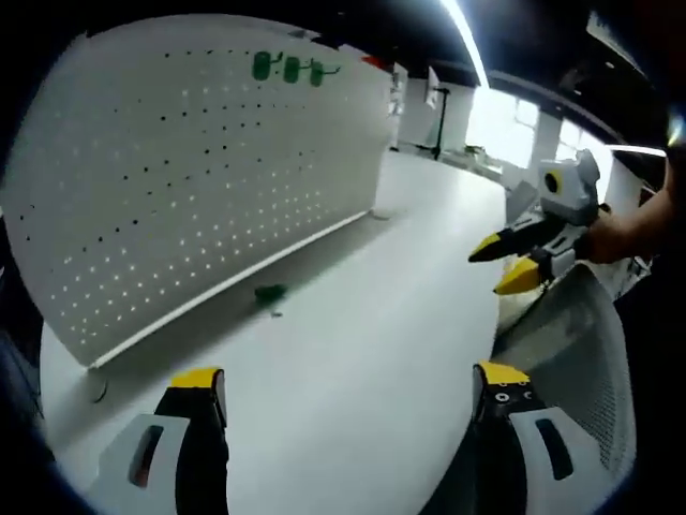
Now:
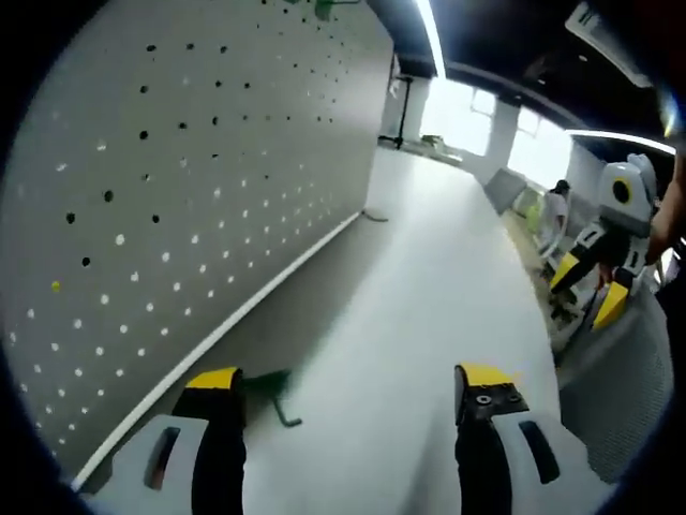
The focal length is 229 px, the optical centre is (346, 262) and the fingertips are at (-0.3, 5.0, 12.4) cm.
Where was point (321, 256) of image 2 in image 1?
[316, 245]
